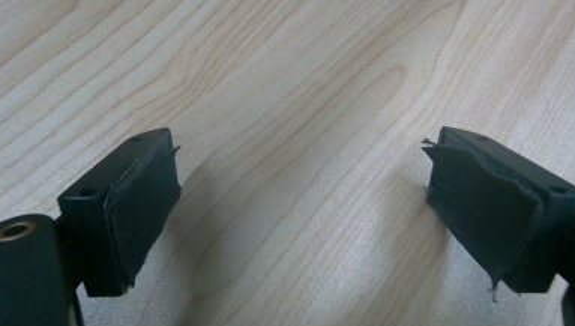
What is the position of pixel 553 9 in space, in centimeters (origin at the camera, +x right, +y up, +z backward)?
(11.1, 6.4, -13.6)

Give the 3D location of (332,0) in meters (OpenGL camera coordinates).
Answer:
(0.019, 0.068, -0.136)

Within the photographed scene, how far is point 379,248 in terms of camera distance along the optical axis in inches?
3.86

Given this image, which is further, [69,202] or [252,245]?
[252,245]

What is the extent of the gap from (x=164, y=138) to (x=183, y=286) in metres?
0.04

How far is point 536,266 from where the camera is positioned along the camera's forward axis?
67mm

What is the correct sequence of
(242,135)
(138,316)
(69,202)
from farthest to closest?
(242,135) → (138,316) → (69,202)

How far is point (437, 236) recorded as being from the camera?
0.327 feet

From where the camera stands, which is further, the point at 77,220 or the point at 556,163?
the point at 556,163

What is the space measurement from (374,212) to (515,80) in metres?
0.08

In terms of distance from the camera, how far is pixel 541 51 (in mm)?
127

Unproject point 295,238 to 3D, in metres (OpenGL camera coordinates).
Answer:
(0.002, -0.023, -0.099)

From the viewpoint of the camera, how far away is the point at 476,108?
4.59 inches

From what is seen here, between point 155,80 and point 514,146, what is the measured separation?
0.13 metres

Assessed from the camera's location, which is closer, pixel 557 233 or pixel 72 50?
pixel 557 233

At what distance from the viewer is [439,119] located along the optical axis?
0.12 m

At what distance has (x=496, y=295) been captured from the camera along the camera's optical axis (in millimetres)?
93

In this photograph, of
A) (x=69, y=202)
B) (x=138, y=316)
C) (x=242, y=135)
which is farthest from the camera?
(x=242, y=135)

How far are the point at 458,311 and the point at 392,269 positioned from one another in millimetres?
21

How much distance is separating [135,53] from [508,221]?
130 millimetres

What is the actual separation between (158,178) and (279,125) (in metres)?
0.05

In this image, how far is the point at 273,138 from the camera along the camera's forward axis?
4.37 inches

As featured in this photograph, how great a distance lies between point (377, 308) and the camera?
0.09 m
